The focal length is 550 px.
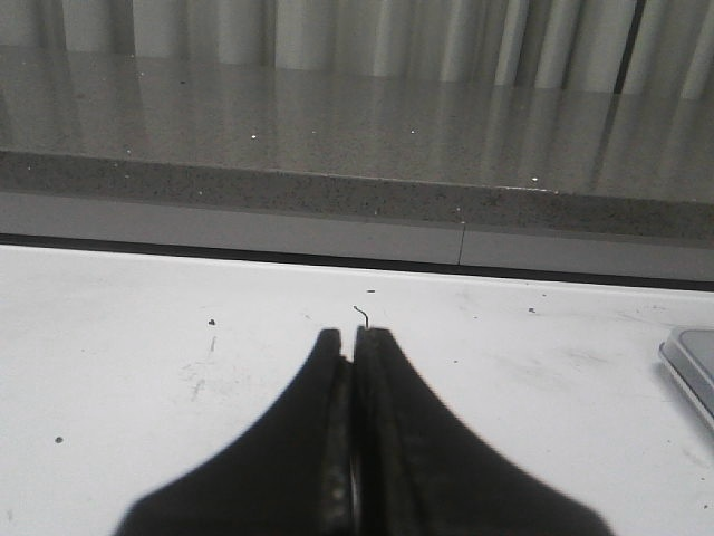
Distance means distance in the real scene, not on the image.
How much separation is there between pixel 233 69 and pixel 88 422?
819mm

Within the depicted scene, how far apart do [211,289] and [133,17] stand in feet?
2.62

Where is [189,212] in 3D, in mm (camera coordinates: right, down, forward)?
(-163, -29, 530)

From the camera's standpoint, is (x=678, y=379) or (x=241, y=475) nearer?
(x=241, y=475)

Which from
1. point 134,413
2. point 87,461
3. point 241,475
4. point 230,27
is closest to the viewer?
point 241,475

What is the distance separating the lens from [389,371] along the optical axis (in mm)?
96

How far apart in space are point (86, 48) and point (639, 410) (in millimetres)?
1133

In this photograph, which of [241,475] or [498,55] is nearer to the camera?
[241,475]

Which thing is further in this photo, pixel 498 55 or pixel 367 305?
pixel 498 55

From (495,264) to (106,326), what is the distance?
1.175 ft

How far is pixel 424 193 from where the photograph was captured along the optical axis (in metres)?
0.51

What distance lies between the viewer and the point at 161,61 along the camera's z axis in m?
1.05

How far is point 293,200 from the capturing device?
1.705ft

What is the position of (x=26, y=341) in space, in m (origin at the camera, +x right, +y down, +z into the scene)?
(-0.246, 0.073, 0.409)

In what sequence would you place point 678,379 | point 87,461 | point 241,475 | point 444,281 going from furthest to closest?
point 444,281
point 678,379
point 87,461
point 241,475

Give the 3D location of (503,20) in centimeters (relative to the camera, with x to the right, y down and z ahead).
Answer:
(27.8, -42.5, 105.3)

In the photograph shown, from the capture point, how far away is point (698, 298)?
0.54 meters

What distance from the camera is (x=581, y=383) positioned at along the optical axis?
1.332 feet

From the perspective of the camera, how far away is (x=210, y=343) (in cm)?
42.2

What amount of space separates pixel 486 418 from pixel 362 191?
0.772 feet

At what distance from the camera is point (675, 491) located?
1.051 ft

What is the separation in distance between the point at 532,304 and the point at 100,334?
36.7 cm

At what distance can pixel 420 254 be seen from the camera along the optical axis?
0.55 metres
